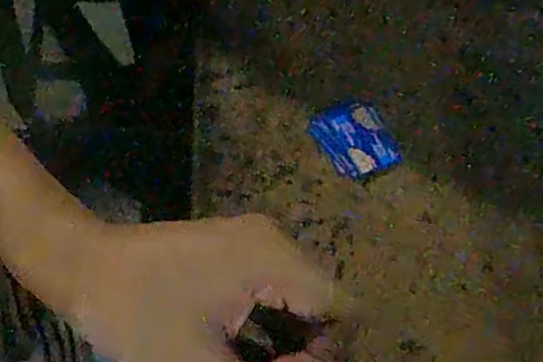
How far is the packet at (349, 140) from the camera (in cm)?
41.9
